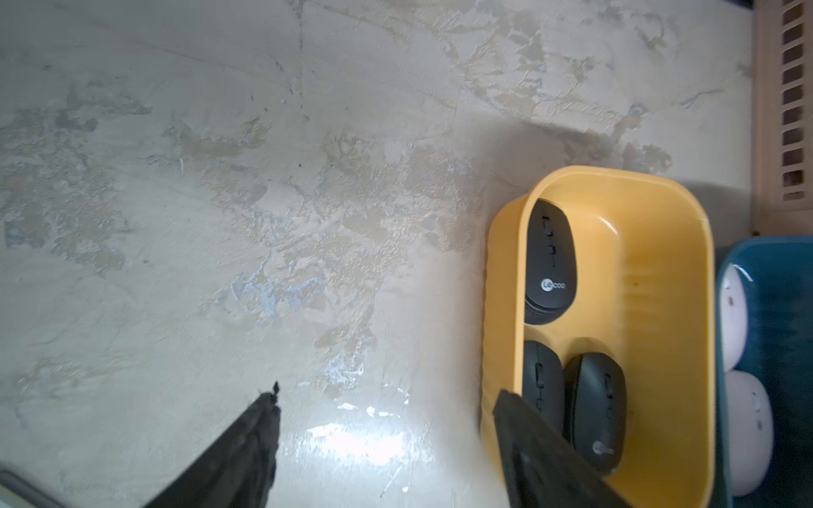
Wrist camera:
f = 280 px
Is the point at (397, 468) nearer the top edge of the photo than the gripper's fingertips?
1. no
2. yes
1
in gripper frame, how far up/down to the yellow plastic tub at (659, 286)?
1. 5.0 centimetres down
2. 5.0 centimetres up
1
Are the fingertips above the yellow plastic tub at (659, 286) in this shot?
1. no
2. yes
1
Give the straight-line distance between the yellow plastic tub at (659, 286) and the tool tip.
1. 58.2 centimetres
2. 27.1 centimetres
2
